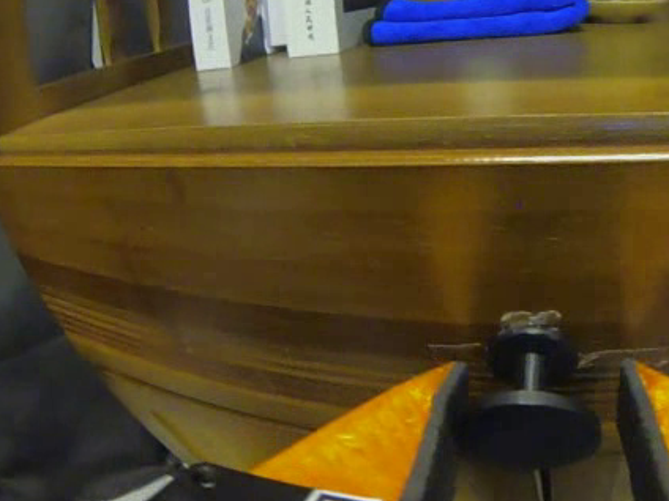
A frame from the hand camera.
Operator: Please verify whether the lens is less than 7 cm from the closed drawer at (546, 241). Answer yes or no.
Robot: No
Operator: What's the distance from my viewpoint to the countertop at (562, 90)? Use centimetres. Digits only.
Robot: 13.3
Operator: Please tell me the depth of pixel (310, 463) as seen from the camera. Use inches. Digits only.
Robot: 4.1
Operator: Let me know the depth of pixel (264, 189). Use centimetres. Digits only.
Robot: 15.0
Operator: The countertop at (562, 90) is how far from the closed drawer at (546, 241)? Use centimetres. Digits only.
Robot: 5.4
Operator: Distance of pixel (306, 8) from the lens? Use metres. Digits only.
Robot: 0.272
